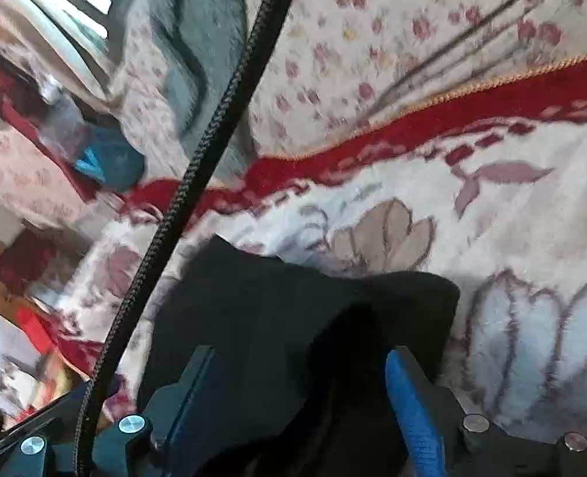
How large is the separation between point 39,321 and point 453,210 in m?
1.947

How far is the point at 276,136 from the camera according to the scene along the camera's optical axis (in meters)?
0.592

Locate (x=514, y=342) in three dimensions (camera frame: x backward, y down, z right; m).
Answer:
(-0.136, 0.046, 0.102)

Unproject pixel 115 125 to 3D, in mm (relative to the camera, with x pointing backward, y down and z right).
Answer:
(-1282, -471, -725)

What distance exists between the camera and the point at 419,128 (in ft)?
1.176

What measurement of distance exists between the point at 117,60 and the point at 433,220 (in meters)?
1.277

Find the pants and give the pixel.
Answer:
[312,356]

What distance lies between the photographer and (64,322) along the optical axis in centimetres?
72.2

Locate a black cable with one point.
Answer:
(237, 84)

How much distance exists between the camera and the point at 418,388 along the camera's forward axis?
89 mm

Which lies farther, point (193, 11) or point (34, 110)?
point (34, 110)

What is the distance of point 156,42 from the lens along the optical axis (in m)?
0.620

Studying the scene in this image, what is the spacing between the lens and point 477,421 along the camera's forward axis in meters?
0.071

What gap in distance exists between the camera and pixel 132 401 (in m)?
0.392

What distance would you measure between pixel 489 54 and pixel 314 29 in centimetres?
25.0

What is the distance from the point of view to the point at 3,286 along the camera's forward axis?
127.4cm

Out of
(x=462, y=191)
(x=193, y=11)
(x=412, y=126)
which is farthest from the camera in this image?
(x=193, y=11)

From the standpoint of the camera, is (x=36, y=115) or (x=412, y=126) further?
(x=36, y=115)

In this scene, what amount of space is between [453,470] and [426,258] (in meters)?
0.160
